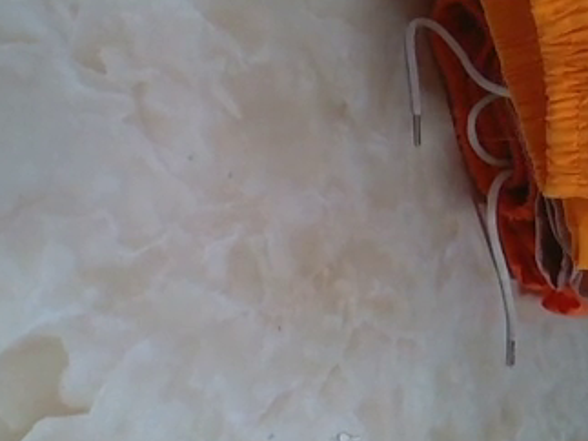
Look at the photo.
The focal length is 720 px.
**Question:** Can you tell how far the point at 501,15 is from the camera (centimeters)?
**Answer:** It's 35.8 cm away.

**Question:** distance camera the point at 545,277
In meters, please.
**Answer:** About 0.458 m from the camera.

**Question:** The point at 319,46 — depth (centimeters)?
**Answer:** The depth is 35.1 cm.

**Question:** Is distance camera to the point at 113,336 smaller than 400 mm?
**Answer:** Yes

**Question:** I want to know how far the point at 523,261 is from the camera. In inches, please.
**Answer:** Maybe 18.8 in.

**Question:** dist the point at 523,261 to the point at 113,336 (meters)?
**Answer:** My estimate is 0.326 m.

